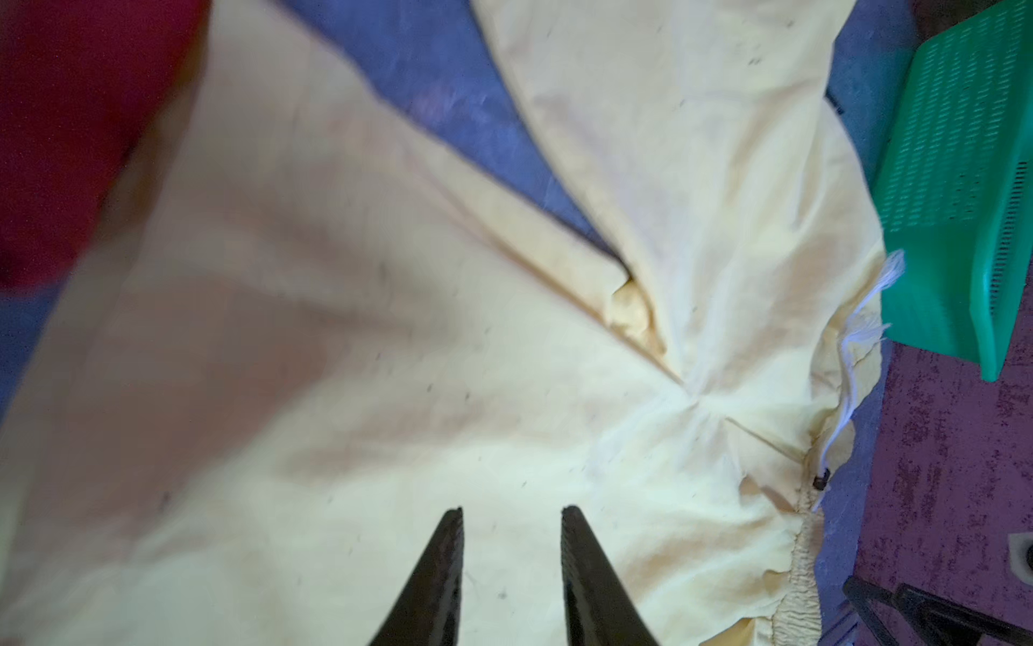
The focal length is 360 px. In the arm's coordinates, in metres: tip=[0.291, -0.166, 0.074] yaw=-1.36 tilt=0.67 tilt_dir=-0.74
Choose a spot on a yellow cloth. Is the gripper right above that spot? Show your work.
Yellow cloth: at (339, 353)
Where the gripper would land: (421, 441)
Offset right in the image ≈ -0.030 m
Offset up in the image ≈ 0.037 m
Image right, in the arm's axes = (cos(yaw), sin(yaw)) = (cos(-1.36), sin(-1.36)) = (0.209, -0.978)
Image up, in the arm's axes = (-sin(yaw), cos(yaw)) = (0.978, 0.209)
Move = offset right * image right + offset up * image up = -0.030 * (0.209, -0.978) + 0.037 * (0.978, 0.209) = (0.030, 0.037) m
Goal = tip + move = (0.291, -0.166) + (0.030, 0.037) = (0.321, -0.129) m
Distance to move = sqrt(0.030^2 + 0.037^2) = 0.048 m
Lined up (within 0.02 m)? 0.048 >= 0.02, so no
